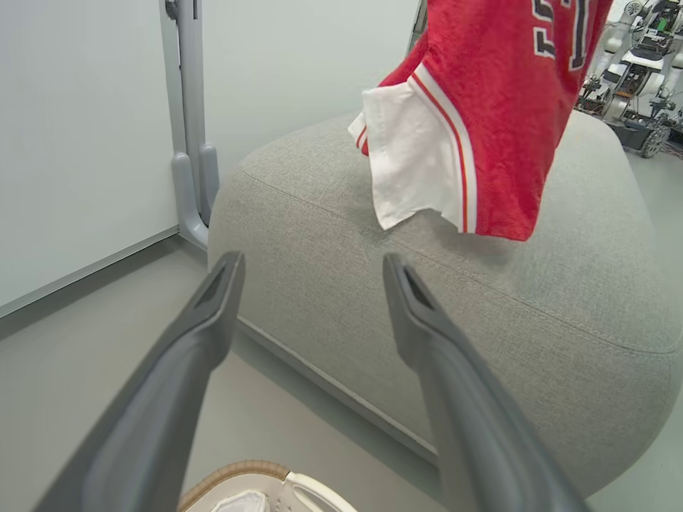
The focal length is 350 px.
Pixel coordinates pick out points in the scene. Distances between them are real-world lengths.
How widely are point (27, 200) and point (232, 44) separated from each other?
471 mm

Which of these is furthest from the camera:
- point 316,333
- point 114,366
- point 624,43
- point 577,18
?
point 624,43

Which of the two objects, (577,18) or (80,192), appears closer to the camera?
(577,18)

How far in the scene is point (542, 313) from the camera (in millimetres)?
332

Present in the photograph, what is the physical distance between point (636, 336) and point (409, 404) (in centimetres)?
22.8

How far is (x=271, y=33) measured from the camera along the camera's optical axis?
2.443 feet

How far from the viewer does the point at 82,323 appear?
58.8 centimetres

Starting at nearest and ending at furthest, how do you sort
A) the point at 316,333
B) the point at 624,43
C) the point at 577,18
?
1. the point at 577,18
2. the point at 316,333
3. the point at 624,43

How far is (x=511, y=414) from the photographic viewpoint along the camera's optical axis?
7.5cm

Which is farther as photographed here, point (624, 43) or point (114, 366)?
point (624, 43)

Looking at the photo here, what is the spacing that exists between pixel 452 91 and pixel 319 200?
17.4 cm

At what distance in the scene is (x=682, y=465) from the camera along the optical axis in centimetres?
58.5

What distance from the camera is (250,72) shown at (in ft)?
2.44

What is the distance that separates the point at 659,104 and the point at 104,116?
3080mm

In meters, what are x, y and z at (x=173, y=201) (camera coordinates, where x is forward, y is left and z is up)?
(0.725, 0.363, 0.120)

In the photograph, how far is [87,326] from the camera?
1.920 feet

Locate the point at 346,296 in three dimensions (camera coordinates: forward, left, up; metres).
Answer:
(0.397, -0.006, -0.047)

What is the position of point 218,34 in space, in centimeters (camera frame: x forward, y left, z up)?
(64.0, 23.0, 41.9)

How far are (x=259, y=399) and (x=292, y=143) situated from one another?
0.41m

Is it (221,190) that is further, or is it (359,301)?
(221,190)

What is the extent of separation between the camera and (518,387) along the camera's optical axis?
0.34 m

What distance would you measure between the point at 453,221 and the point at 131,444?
0.35 metres

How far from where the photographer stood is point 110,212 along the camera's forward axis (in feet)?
1.99
